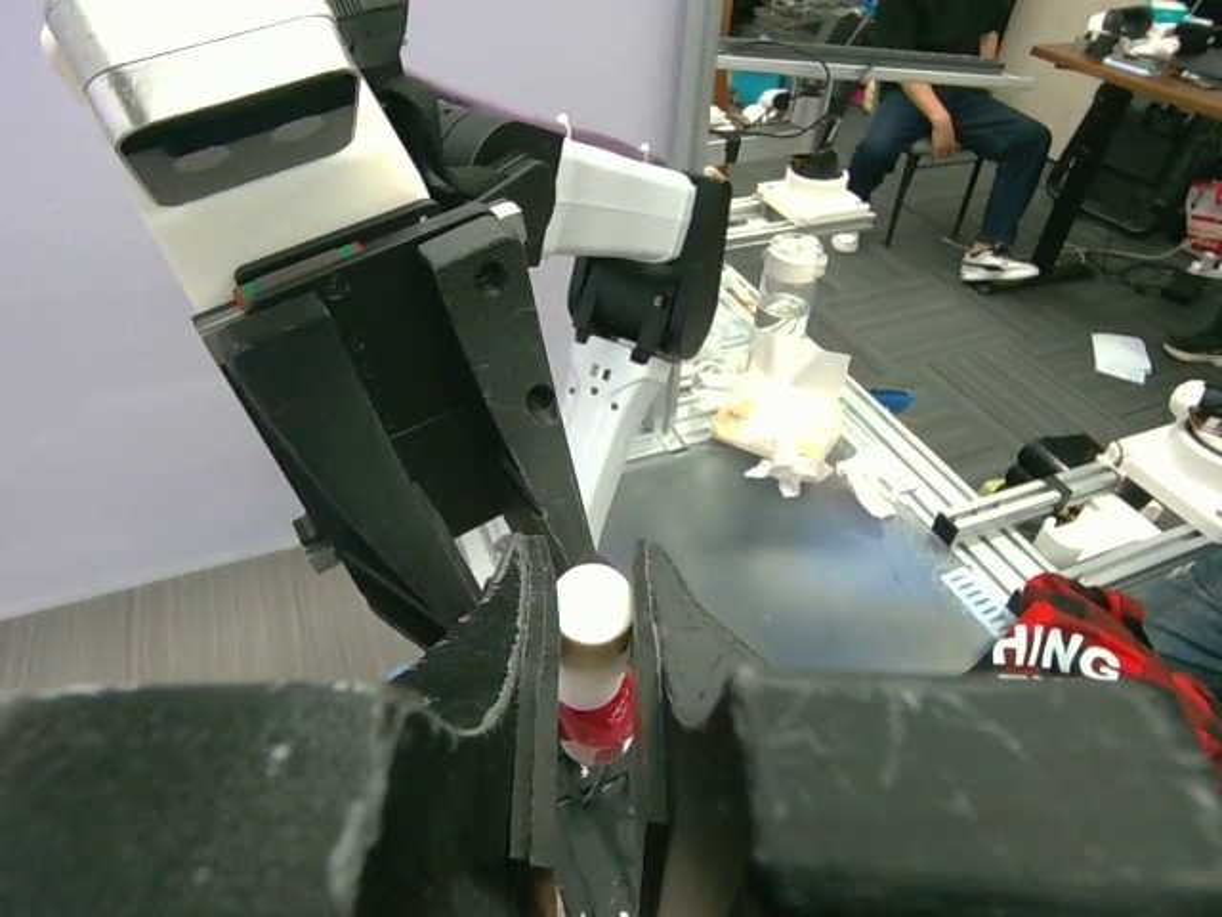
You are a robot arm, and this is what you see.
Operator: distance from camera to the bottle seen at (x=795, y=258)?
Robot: around 34.6 in
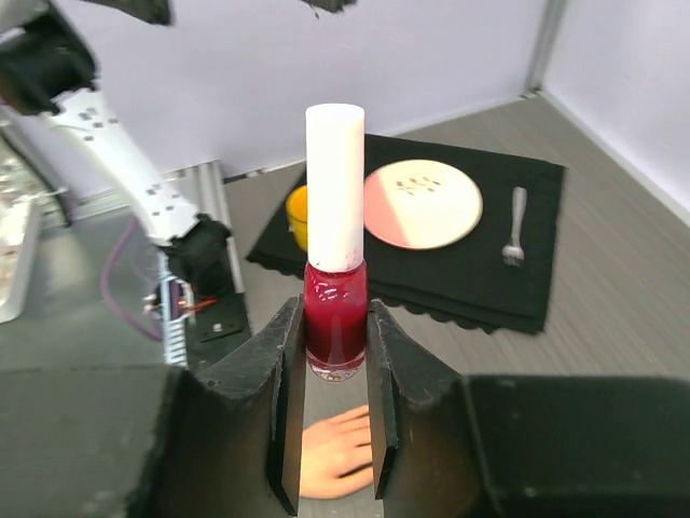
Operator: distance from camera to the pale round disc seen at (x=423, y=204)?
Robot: around 28.7 in
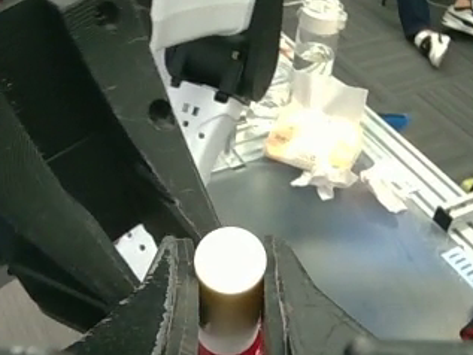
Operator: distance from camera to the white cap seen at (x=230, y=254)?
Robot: around 4.8 in
